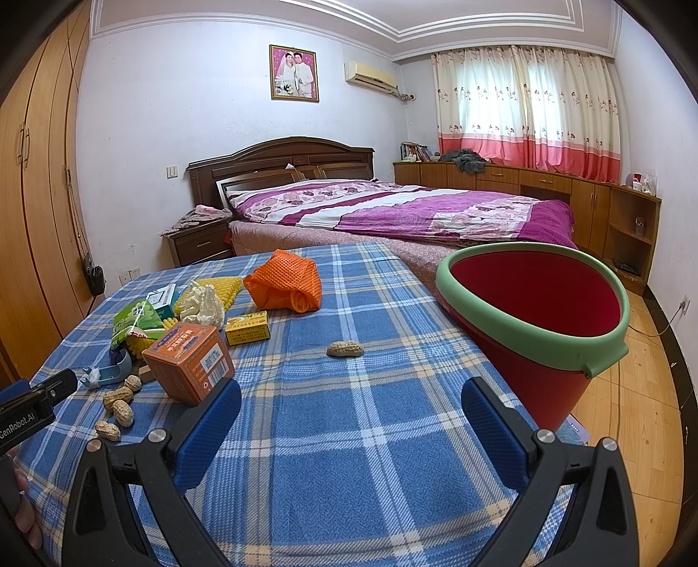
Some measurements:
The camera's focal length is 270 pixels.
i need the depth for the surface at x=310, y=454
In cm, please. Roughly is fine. approximately 13 cm
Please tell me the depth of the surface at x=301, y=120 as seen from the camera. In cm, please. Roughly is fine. approximately 215 cm
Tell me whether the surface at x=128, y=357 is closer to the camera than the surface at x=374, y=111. yes
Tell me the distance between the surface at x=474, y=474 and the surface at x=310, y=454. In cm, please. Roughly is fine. approximately 9 cm
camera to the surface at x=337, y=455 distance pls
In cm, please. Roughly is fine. approximately 13 cm
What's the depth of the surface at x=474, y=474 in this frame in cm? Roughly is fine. approximately 11 cm
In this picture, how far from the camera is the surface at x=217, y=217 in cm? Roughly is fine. approximately 162 cm
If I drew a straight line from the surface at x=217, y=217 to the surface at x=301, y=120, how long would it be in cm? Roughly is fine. approximately 139 cm
